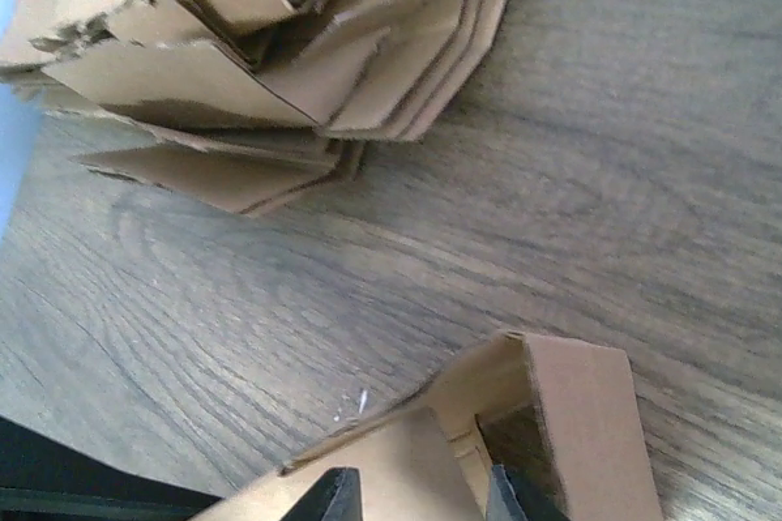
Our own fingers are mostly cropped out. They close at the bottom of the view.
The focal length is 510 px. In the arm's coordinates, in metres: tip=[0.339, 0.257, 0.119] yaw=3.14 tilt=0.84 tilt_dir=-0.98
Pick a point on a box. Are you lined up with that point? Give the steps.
Box: pixel (422, 456)
Going straight down, the gripper lands at: (453, 491)
Gap right in the image ≈ -0.006 m
Gap up in the image ≈ 0.007 m
Image right, in the arm's axes = (cos(yaw), sin(yaw)) = (cos(3.14), sin(3.14)) = (-1.000, 0.002)
Image up, in the arm's axes = (-sin(yaw), cos(yaw)) = (-0.002, -1.000)
Move = gap right × image right + gap up × image up = -0.006 × (-1.000, 0.002) + 0.007 × (-0.002, -1.000) = (0.006, -0.007) m
Goal = tip + move = (0.339, 0.257) + (0.006, -0.007) = (0.345, 0.250) m
Length of the move = √(0.006² + (-0.007)²) = 0.009 m
Lined up (within 0.02 m)? 0.009 < 0.02, so yes
